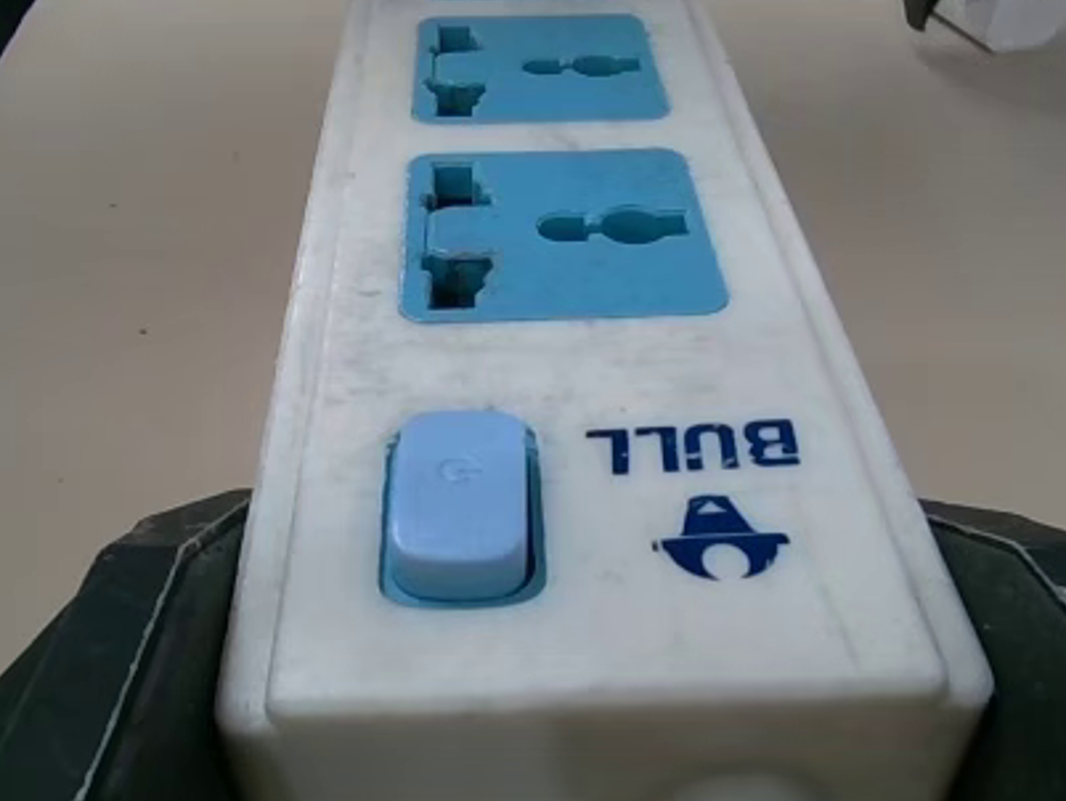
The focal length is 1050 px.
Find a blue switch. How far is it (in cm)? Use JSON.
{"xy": [460, 494], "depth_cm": 7.7}
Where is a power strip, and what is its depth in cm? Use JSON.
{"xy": [595, 606], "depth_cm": 7.4}
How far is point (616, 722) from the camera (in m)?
0.070
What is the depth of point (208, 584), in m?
0.075
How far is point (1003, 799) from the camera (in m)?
0.071
